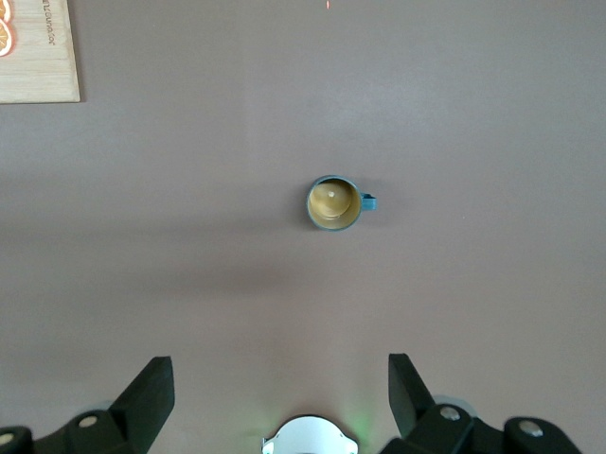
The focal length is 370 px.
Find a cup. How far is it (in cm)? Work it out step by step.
Position in the image: (337, 203)
Edges: (310, 218), (356, 187)
Span in pixels = √((356 − 310)² + (218 − 187)²) = 55 px
Actual span ≈ 9.3 cm
Distance from the camera = focal length × actual span ÷ span in pixels = 370 × 9.3 ÷ 55 = 62.6 cm
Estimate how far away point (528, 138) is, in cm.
61.0
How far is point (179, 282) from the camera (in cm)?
68.4
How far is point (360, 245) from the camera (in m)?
0.66
